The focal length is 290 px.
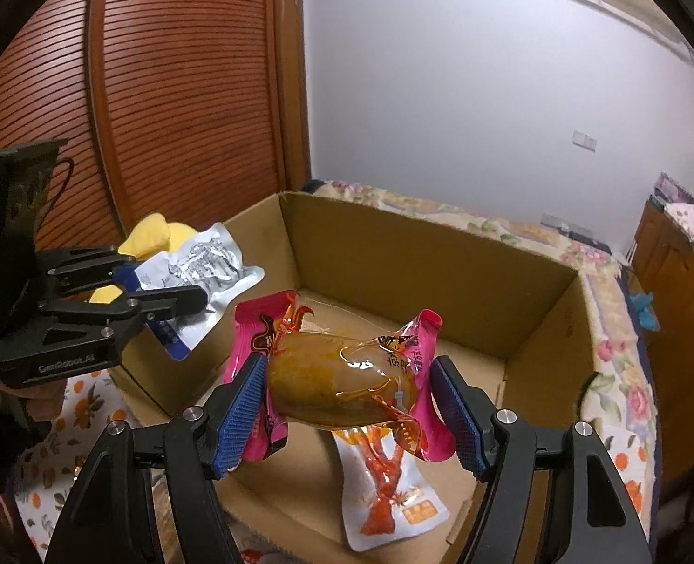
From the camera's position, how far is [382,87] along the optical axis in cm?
156.9

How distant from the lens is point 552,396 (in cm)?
13.8

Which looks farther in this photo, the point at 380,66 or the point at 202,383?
the point at 380,66

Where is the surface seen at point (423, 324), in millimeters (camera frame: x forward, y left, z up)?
(120, -33, -18)

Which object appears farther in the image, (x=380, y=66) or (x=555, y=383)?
(x=380, y=66)

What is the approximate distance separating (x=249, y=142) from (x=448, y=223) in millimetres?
817

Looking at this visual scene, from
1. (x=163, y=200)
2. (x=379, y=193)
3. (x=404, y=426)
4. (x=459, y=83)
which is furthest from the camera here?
(x=459, y=83)

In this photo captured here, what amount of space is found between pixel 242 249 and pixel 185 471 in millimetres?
237

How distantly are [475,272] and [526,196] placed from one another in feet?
5.793

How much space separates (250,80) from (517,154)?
1.527m

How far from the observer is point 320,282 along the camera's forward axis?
332mm

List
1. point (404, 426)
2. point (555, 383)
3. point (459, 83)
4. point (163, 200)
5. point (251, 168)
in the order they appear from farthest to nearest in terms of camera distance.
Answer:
point (459, 83) > point (251, 168) > point (163, 200) > point (555, 383) > point (404, 426)

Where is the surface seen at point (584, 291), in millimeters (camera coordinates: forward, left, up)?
(152, -169, -7)

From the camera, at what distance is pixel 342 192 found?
1130 millimetres

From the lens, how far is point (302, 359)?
97 millimetres

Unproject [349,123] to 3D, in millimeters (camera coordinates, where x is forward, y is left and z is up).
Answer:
(1843, -14, 1138)

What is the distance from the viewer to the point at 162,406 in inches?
8.04

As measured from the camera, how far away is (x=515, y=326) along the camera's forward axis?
228 mm

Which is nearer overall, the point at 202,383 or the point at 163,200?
the point at 202,383

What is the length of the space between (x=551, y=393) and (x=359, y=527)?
0.511 feet

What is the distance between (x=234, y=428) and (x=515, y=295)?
230 millimetres

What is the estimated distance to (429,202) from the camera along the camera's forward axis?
3.872ft

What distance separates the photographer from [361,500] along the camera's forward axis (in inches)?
6.17
